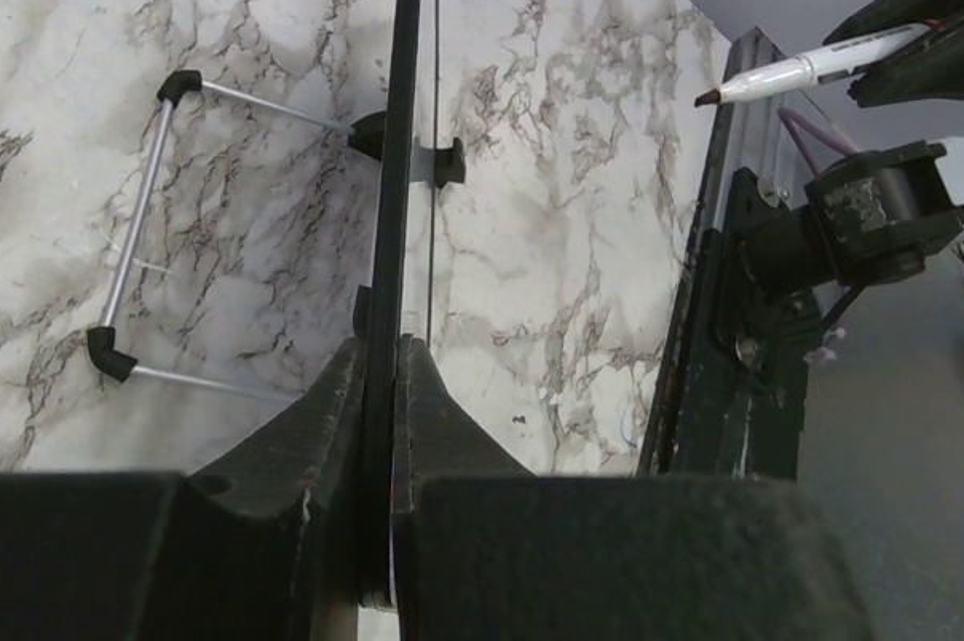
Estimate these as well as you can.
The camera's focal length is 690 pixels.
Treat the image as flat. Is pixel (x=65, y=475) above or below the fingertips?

below

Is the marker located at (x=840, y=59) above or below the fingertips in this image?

above

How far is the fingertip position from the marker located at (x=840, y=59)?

6.0 inches

